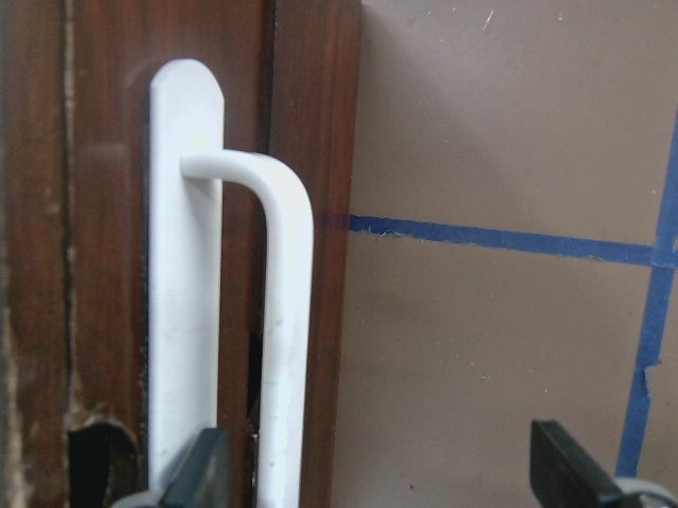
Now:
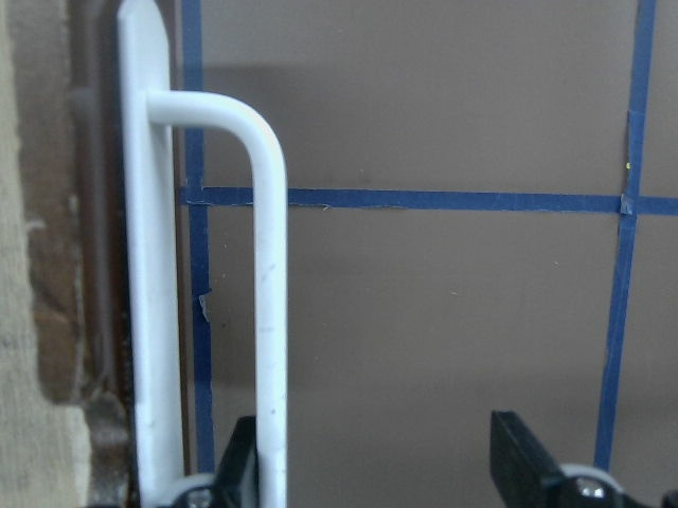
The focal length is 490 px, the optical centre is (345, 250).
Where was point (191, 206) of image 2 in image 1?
[654, 269]
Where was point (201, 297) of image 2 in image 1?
[648, 369]
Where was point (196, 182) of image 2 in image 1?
[668, 243]
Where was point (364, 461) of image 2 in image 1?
out of view
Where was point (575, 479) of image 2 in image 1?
on the gripper
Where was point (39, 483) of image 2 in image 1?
out of view
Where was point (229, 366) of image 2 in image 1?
[665, 450]
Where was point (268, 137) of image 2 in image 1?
moved
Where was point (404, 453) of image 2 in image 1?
out of view
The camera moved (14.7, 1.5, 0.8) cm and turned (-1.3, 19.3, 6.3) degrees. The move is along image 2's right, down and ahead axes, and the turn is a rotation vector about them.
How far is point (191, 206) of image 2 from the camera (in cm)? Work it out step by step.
Same point in image 1: (654, 269)
Lens distortion: small
With the camera's turn undone = (654, 269) rotated by (1.3, -19.3, -6.3) degrees = (457, 235)
Parallax in x = 457 - 191 = 266 px
Pixels from centre = 457 - 345 = 112 px
Depth = (focal length · move right - pixels from centre · move ahead) / parallax = (490 · 14.7 - 112 · 0.8) / 266 = (7203 - 89.6) / 266 = 7113.4 / 266 = 26.7 cm
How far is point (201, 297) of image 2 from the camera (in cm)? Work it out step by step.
Same point in image 1: (648, 369)
Lens distortion: small
With the camera's turn undone = (648, 369) rotated by (1.3, -19.3, -6.3) degrees = (461, 321)
Parallax in x = 461 - 201 = 260 px
Pixels from centre = 461 - 345 = 116 px
Depth = (focal length · move right - pixels from centre · move ahead) / parallax = (490 · 14.7 - 116 · 0.8) / 260 = (7203 - 92.8) / 260 = 7110.2 / 260 = 27.3 cm
